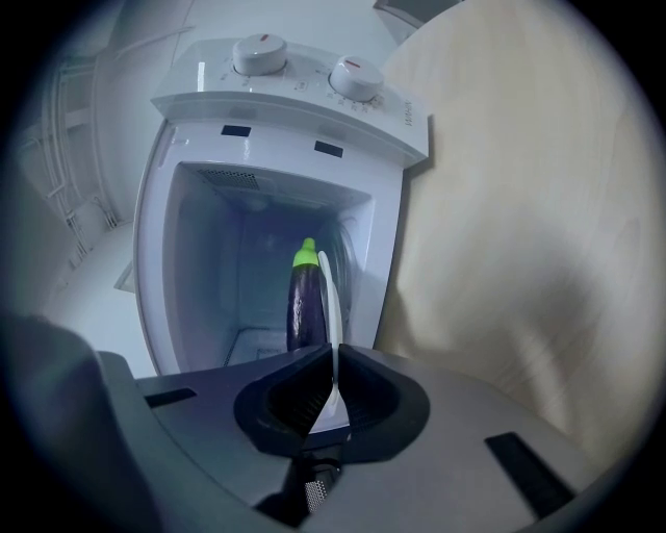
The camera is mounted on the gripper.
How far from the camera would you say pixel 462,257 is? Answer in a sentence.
The camera is 11.2 cm from pixel 462,257.
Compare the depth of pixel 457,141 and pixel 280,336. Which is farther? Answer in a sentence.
Pixel 280,336 is more distant.
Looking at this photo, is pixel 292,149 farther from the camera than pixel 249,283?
no
